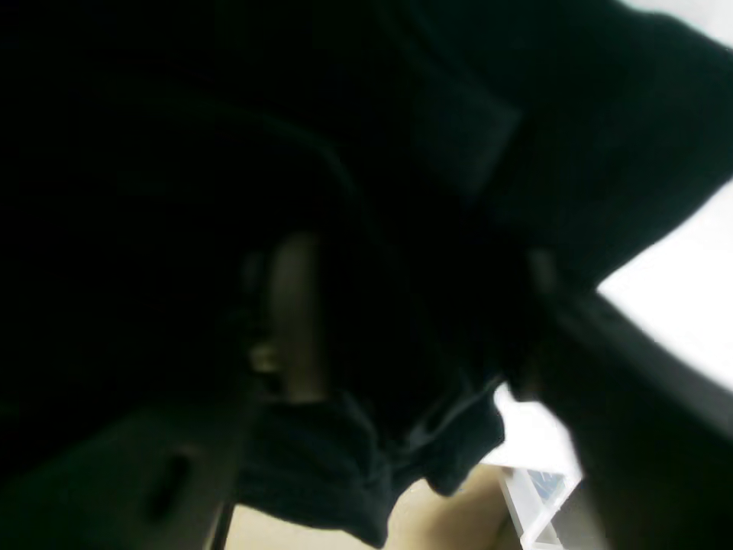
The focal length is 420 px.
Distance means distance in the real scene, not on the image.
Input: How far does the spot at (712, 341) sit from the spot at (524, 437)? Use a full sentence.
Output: The distance from the spot at (524, 437) to the spot at (712, 341) is 9.7cm.
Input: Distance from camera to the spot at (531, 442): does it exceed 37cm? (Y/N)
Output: N.
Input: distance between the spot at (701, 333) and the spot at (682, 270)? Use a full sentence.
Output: A straight line from the spot at (701, 333) to the spot at (682, 270) would be 3.7cm long.
